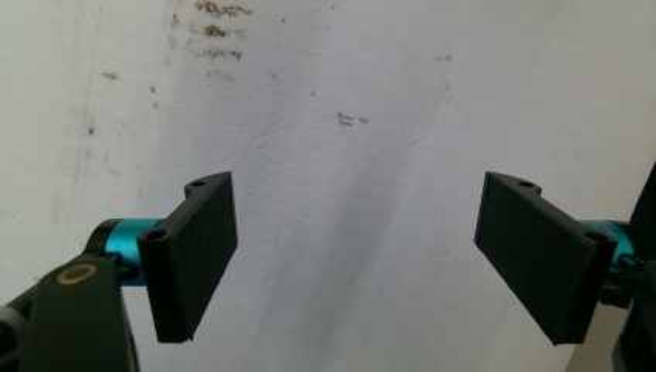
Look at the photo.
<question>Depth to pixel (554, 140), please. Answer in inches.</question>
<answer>7in</answer>
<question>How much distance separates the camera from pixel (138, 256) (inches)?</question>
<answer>3in</answer>
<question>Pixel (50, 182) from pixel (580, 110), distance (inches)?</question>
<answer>11in</answer>
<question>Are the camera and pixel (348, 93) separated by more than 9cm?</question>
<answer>Yep</answer>
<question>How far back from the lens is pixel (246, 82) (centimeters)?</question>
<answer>17cm</answer>
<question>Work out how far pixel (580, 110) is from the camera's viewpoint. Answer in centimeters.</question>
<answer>17cm</answer>
